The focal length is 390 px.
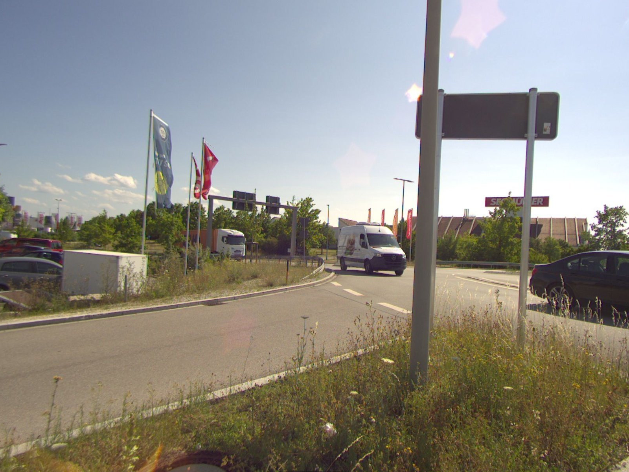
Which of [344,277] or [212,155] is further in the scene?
[212,155]

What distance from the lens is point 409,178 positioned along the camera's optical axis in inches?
139

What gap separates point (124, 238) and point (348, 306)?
3451cm

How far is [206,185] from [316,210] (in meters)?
47.3

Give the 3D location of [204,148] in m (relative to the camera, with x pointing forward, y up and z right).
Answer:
(21.53, 4.66, -6.14)

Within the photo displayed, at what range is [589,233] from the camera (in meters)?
55.3

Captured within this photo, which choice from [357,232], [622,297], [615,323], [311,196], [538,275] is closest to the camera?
[615,323]

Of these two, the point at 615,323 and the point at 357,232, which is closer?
the point at 615,323

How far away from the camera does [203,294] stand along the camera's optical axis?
969 centimetres

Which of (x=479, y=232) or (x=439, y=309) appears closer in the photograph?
(x=439, y=309)

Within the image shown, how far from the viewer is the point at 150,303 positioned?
8.13m

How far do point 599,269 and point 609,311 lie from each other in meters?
0.92

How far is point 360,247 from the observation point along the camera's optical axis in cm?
2080

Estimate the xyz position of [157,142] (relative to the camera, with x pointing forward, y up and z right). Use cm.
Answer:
(1762, 408, -716)

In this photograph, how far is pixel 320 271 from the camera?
700 inches

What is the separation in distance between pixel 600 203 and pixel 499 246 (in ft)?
57.7

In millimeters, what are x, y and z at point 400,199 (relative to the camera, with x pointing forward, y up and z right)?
(37482, 3390, 8230)

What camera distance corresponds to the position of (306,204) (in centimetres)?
6868

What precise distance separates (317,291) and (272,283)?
2.56 meters

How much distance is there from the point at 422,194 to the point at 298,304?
234 inches

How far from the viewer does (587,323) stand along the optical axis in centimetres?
735

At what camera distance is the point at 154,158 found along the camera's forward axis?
17.6 metres

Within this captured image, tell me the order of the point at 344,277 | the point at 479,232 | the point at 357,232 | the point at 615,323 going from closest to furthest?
the point at 615,323
the point at 344,277
the point at 357,232
the point at 479,232
